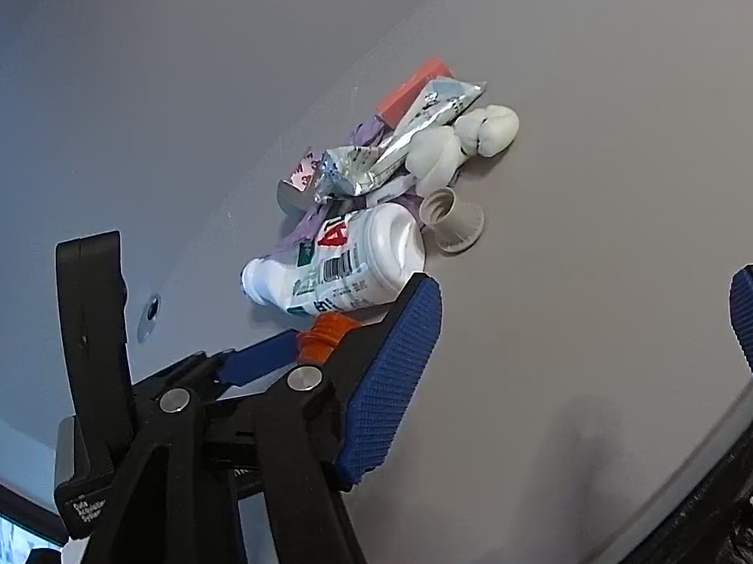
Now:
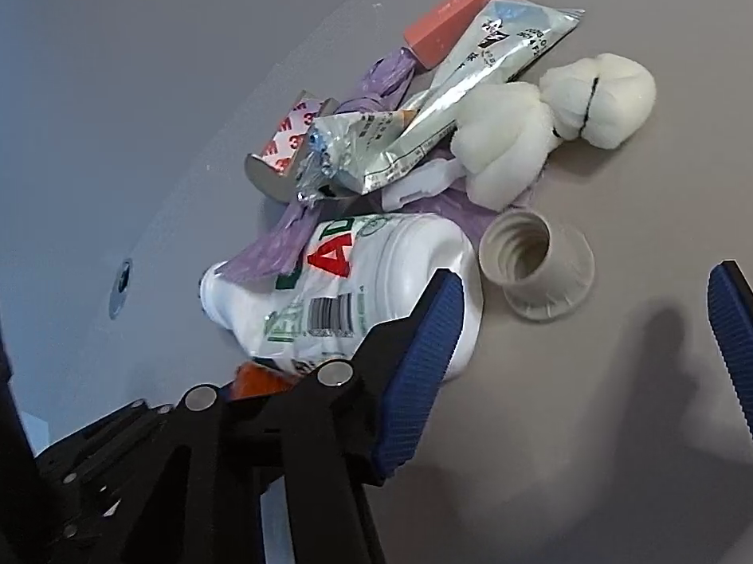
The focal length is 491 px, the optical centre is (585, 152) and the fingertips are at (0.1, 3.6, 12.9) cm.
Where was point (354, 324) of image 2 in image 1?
[353, 267]
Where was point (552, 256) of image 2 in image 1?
[454, 210]
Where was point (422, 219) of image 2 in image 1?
[388, 204]
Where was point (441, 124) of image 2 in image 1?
[400, 155]
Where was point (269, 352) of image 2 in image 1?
[298, 301]
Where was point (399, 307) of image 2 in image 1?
[377, 254]
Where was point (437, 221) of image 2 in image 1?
[396, 205]
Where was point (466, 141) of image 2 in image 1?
[413, 159]
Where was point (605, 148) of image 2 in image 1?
[488, 156]
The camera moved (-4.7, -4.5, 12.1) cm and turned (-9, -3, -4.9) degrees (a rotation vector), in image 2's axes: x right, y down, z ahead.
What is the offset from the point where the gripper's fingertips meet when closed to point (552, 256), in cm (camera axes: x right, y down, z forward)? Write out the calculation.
In image 1: (454, 210)
Lens distortion: small
Corrected for the turn = (454, 210) rotated by (9, 3, 4.9) degrees = (481, 122)
Shift in y = 122 - 256 = -134 px
Pixels from centre = 122 - 152 = -30 px
Depth = (focal length · move down - pixels from centre · move ahead) / shift = (491 · (-4.5) - (-30) · 12.1) / (-134) = (-2209.5 - (-363)) / (-134) = -1846.5 / (-134) = 13.8 cm
Right of the camera = (x - centre x) · depth / focal length = (552 - 585) · 13.8 / 491 = -0.9 cm
Down from the camera = (y - centre y) · depth / focal length = (256 - 152) · 13.8 / 491 = 2.9 cm
From the fingertips = (right, down, depth) - fingertips = (-0.9, 2.9, 13.8) - (0.1, 3.6, 12.9) = (-1.0, -0.7, 0.9) cm
If I closed now, would that point be between the fingertips? maybe
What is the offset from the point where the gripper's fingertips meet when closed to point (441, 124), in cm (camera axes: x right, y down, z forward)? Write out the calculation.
In image 1: (400, 155)
Lens distortion: small
Corrected for the turn = (400, 155) rotated by (9, 3, 4.9) degrees = (430, 63)
Shift in y = 63 - 124 = -61 px
Pixels from centre = 63 - 152 = -89 px
Depth = (focal length · move down - pixels from centre · move ahead) / shift = (491 · (-4.5) - (-89) · 12.1) / (-61) = (-2209.5 - (-1076.9)) / (-61) = -1132.6 / (-61) = 18.6 cm
Right of the camera ≈ -5.6 cm
Down from the camera ≈ -1.1 cm
From the fingertips = (right, down, depth) - fingertips = (-5.6, -1.1, 18.6) - (0.1, 3.6, 12.9) = (-5.7, -4.7, 5.7) cm
If I closed now, would that point be between the fingertips? no
